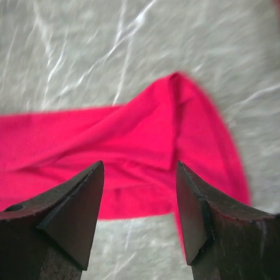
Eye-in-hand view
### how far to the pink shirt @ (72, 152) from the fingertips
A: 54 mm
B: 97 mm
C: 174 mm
C

